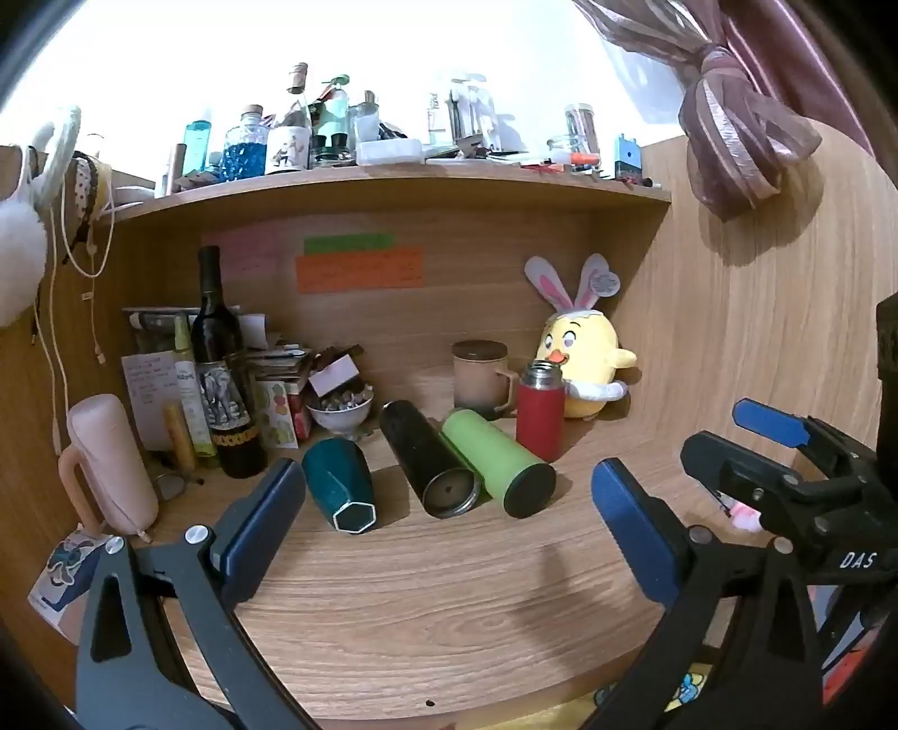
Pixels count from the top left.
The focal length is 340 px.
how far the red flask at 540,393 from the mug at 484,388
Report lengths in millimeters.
The distance is about 145 mm.
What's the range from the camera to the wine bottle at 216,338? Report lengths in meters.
About 0.34 m from the camera.
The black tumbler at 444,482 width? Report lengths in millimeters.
Roughly 58 mm.
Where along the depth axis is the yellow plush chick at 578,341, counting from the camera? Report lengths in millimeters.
Its depth is about 505 mm.
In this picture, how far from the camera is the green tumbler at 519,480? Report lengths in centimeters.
Close to 32 cm.
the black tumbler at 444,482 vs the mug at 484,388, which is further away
The mug is the farther one.
